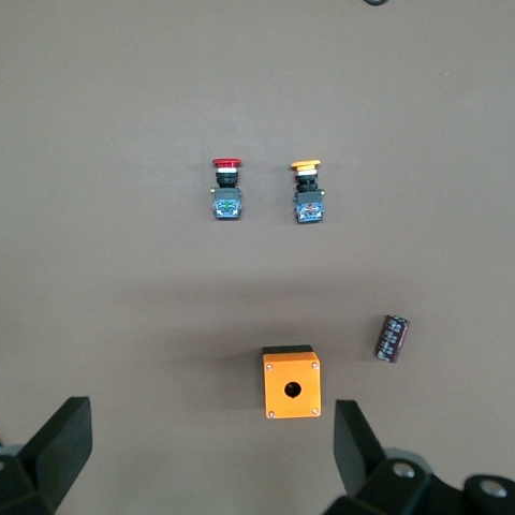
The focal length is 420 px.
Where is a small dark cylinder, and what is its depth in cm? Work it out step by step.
Position in the image: (392, 338)
Opposite edges: (383, 361), (398, 317)
Apparent size = sqrt((398 - 383)**2 + (361 - 317)**2) = 46 px
Actual size ~ 6.4 cm
Distance = focal length * actual size / apparent size = 420 * 6.4 / 46 = 58.4 cm
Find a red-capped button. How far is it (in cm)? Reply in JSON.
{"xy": [227, 192], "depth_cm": 54.2}
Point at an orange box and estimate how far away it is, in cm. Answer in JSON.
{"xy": [291, 383], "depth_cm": 54.2}
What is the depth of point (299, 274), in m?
0.585
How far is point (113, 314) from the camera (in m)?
0.591
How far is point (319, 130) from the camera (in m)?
0.560
